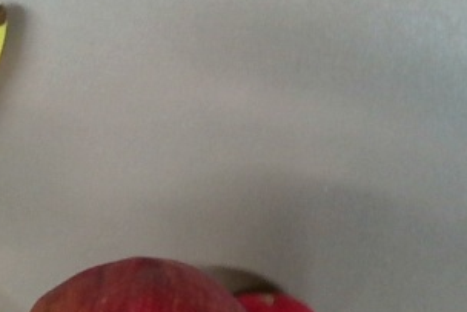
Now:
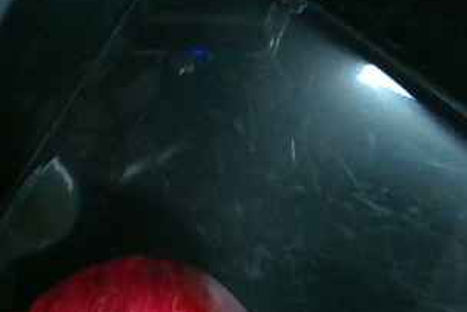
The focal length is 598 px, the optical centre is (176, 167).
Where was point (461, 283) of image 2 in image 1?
out of view
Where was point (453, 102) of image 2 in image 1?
out of view
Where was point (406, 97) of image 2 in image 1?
out of view
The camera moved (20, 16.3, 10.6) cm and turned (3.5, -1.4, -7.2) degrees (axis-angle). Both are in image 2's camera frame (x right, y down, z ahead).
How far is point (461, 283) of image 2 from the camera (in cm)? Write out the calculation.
Match in image 1: out of view, so can't triangulate
Estimated depth ≈ 22.4 cm
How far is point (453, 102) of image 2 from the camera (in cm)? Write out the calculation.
Match in image 1: out of view, so can't triangulate
Estimated depth ≈ 20.8 cm
